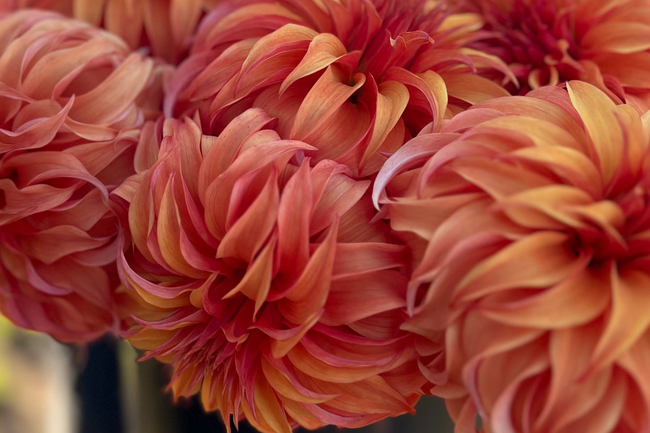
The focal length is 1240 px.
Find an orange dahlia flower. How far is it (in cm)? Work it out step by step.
Pixel: (334, 64)
Edges: (183, 64), (500, 67)
Apparent span = √((500 − 183)² + (67 − 64)²) = 317 px
Real span ≈ 17.5 cm
Depth = focal length × real span ÷ apparent span = 1240 × 17.5 ÷ 317 = 68.5 cm
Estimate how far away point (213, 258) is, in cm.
66.1
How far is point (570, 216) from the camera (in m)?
0.619
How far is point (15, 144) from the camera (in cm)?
69.0
